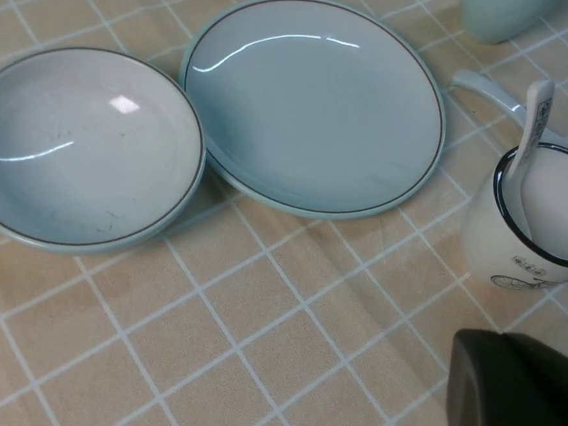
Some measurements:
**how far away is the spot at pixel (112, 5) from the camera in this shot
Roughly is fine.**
0.41m

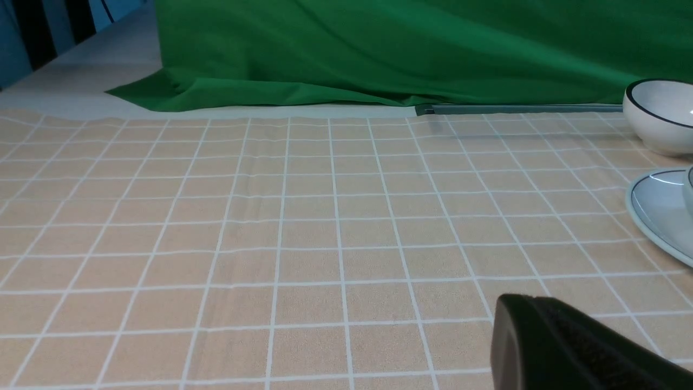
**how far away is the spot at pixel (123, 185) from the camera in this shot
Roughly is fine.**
0.45m

